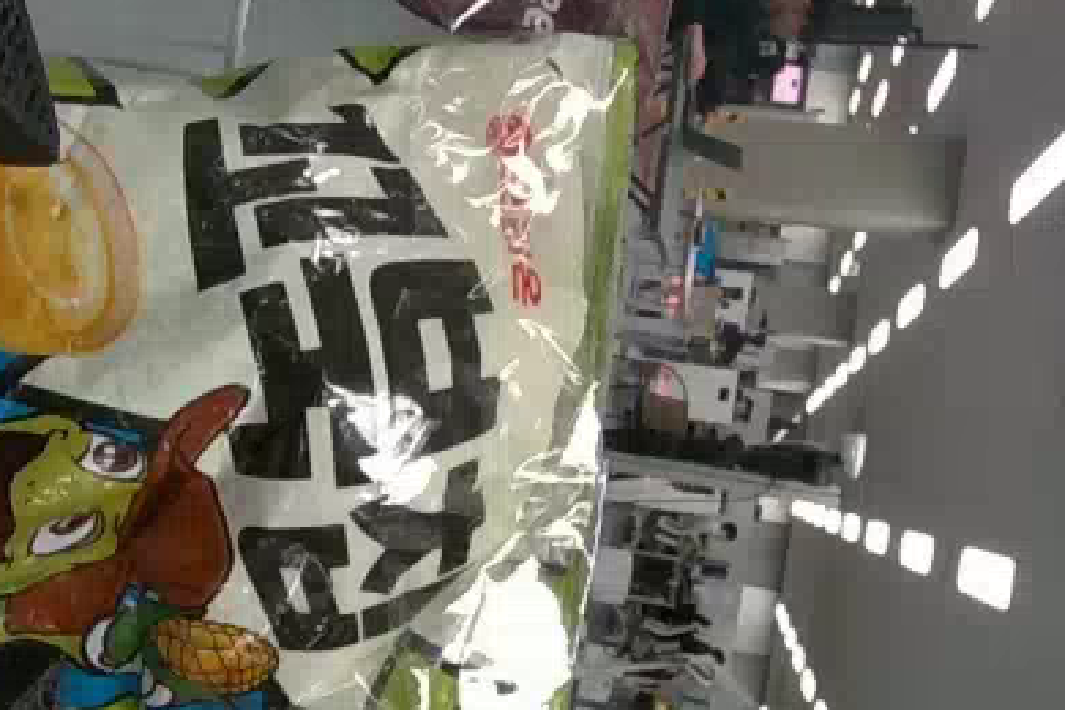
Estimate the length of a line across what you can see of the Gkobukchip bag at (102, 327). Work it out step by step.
Actual size ≈ 12.4 cm
Edges: (88, 708), (111, 89)
Apparent size = √((111 - 88)² + (708 - 89)²) = 619 px
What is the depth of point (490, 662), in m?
0.220
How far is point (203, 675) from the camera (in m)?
0.206
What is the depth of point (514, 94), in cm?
22.6
